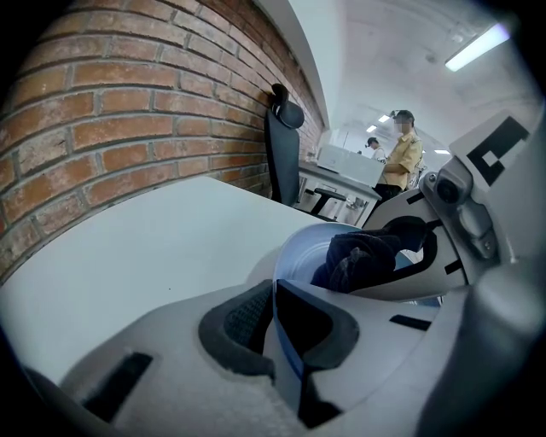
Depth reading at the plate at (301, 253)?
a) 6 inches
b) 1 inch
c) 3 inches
a

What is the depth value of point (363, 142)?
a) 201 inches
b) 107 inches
b

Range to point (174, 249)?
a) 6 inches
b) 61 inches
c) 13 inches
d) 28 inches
a

